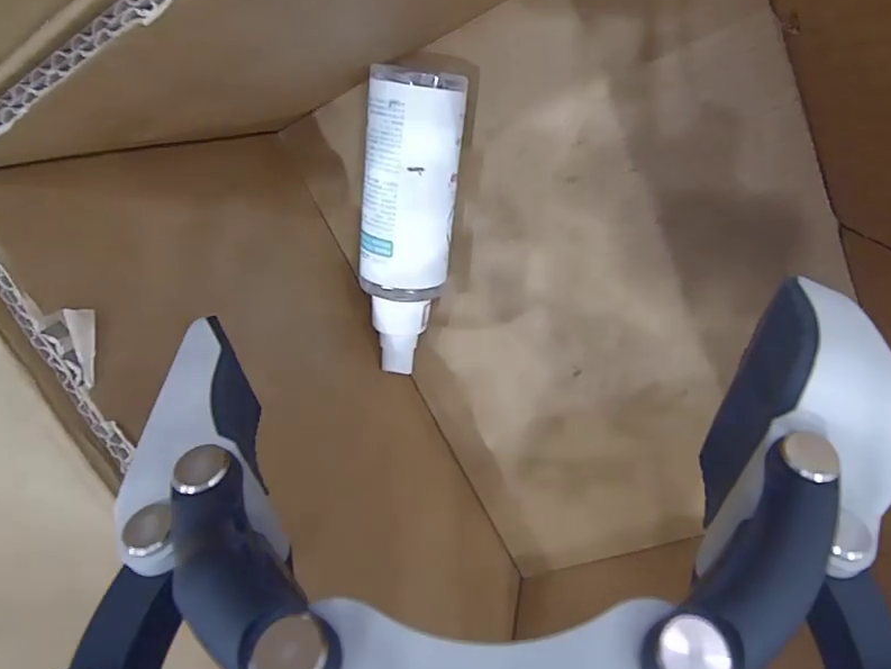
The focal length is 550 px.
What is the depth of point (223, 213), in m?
0.211
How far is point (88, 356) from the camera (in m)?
0.141
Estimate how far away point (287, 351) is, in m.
0.213
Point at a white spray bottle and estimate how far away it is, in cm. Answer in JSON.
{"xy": [406, 186], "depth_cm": 22.5}
